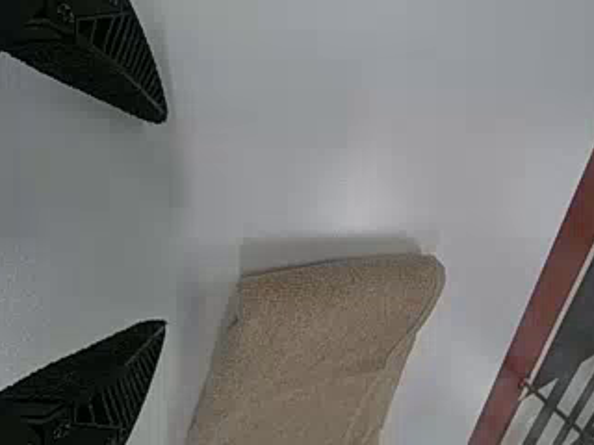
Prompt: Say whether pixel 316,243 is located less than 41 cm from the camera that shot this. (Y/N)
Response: Y

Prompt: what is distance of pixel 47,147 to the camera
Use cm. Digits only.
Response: 17.9

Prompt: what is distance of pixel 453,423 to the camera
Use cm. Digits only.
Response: 54.7

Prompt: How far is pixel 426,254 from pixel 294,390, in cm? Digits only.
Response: 14.9

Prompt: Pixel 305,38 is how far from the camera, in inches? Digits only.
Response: 8.1

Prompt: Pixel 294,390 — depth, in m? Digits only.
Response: 0.311

